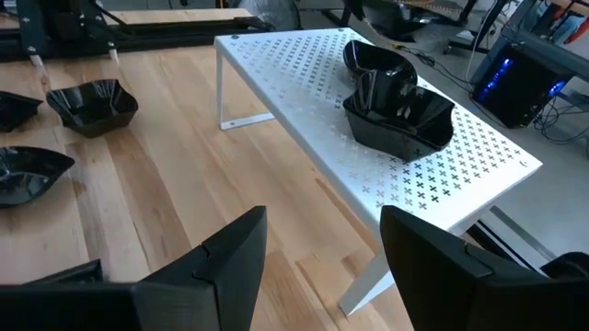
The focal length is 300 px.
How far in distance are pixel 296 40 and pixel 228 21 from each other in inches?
14.54

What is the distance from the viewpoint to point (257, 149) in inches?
17.20

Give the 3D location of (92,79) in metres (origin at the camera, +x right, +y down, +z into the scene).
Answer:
(-0.333, -0.139, 0.474)

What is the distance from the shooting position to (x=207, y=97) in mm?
501

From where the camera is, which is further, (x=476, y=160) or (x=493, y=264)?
(x=476, y=160)

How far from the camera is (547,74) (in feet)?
7.227

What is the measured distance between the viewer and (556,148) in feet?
7.808

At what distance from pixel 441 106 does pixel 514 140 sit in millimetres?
2604

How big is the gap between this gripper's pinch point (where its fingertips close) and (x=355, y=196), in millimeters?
118

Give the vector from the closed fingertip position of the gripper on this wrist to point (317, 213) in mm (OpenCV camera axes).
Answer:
(11, 42, 268)

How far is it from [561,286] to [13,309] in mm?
71

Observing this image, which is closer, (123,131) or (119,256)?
(119,256)

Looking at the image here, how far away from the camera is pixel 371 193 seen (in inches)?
8.92

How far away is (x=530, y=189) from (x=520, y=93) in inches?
35.07

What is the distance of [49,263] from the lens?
0.276 m

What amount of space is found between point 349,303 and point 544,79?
2758 mm

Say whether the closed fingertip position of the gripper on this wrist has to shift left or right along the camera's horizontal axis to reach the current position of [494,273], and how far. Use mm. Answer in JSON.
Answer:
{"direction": "right", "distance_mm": 28}

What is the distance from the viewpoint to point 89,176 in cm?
34.9

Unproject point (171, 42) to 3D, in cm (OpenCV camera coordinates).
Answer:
(-25.5, -24.5, 59.0)

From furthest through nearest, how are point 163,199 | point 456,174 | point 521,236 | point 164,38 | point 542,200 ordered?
point 542,200
point 521,236
point 164,38
point 163,199
point 456,174

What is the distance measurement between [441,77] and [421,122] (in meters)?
2.988

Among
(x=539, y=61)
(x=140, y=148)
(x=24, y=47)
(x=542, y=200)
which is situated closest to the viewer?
(x=140, y=148)

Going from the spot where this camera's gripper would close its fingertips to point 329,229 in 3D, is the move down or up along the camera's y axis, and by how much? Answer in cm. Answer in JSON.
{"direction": "down", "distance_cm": 5.9}

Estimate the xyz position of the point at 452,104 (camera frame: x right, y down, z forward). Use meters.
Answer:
(0.140, -0.057, 0.273)

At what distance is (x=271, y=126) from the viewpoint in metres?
0.481

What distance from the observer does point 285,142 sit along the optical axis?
0.459 meters

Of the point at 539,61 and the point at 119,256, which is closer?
the point at 119,256
